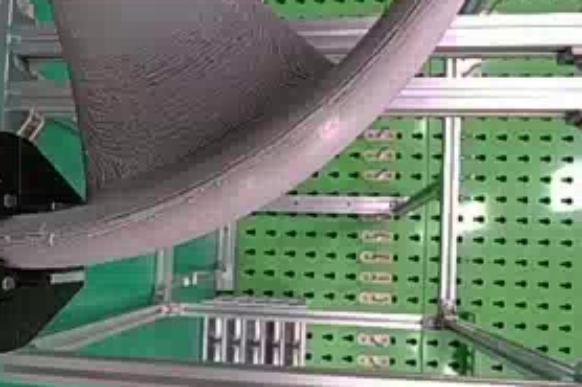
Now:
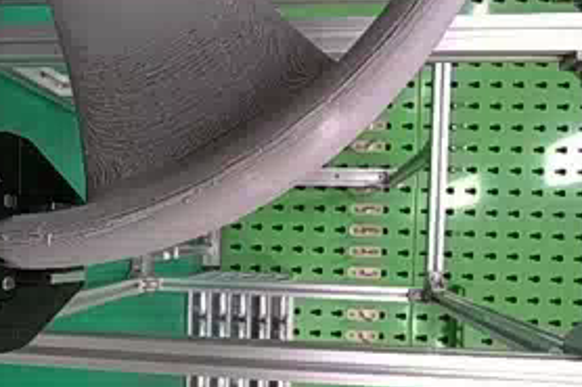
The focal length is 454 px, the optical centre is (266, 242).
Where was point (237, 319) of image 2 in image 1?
[252, 343]
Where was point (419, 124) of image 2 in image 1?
[428, 154]
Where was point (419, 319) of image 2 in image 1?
[430, 344]
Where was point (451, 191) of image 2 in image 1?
[460, 219]
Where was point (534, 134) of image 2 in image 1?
[541, 165]
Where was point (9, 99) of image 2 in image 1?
[55, 139]
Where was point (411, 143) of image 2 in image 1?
[420, 172]
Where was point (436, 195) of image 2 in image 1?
[448, 223]
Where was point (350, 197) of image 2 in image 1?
[361, 224]
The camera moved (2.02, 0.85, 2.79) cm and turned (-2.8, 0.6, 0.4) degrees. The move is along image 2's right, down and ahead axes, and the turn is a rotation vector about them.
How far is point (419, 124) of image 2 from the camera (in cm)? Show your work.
Match in image 1: (428, 154)
Lens distortion: small
Without the rotation = (428, 154) rotated by (2.8, -0.6, -0.4) degrees = (424, 130)
Disparity in y = 130 - 124 = 6 px, too small to triangulate
Estimated depth ≈ 105.9 cm
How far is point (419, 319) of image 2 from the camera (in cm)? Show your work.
Match in image 1: (430, 344)
Lens distortion: small
Without the rotation = (430, 344) rotated by (2.8, -0.6, -0.4) degrees = (424, 319)
Disparity in x = 424 - 419 = 5 px, too small to triangulate
Estimated depth ≈ 105.9 cm
